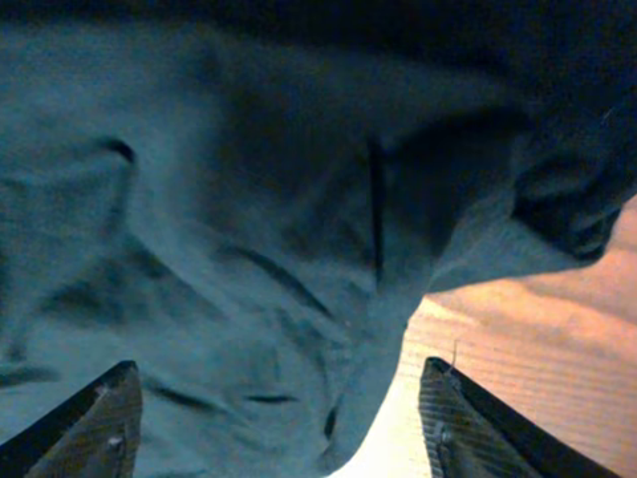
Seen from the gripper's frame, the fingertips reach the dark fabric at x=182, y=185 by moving 3.8 cm to the left, 1.9 cm up and 9.1 cm forward.
